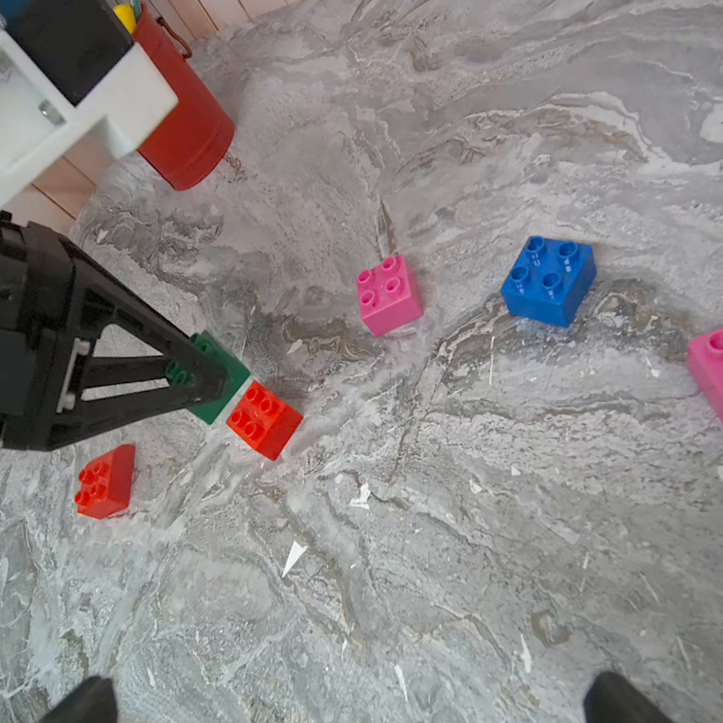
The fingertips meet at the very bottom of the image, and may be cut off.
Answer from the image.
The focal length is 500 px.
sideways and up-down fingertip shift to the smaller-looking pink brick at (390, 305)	right: 0.018 meters, up: 0.014 meters
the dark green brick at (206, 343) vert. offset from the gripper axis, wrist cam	up: 0.009 meters
